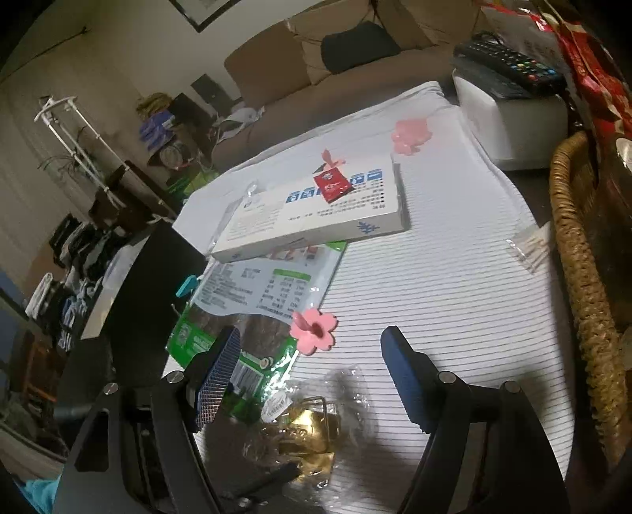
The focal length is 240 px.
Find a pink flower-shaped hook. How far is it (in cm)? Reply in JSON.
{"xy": [312, 327], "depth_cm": 21.9}
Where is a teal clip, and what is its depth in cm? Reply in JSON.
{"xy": [189, 284], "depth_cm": 34.7}
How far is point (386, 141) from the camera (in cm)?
35.3
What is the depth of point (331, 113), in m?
0.854
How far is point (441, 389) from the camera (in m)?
0.066
